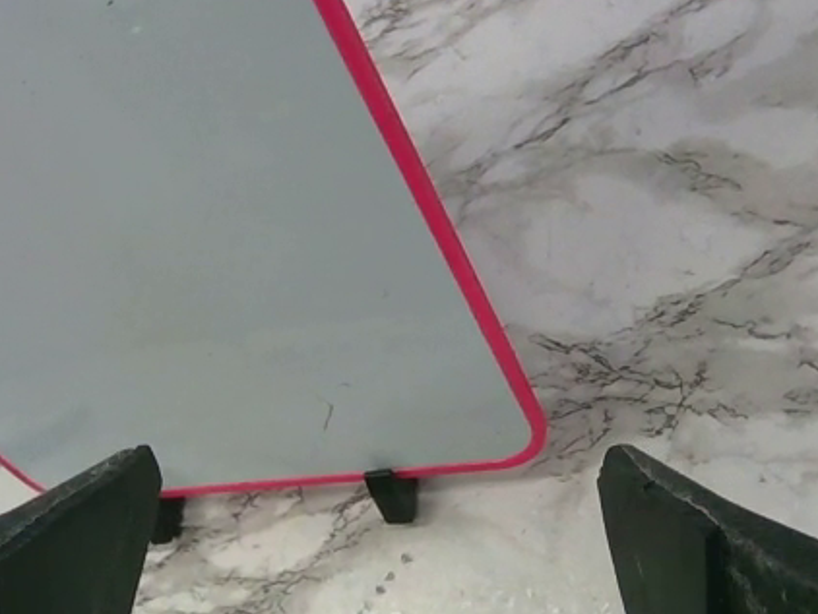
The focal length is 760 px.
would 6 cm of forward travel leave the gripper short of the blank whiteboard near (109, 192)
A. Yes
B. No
A
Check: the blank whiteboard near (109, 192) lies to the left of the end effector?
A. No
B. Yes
B
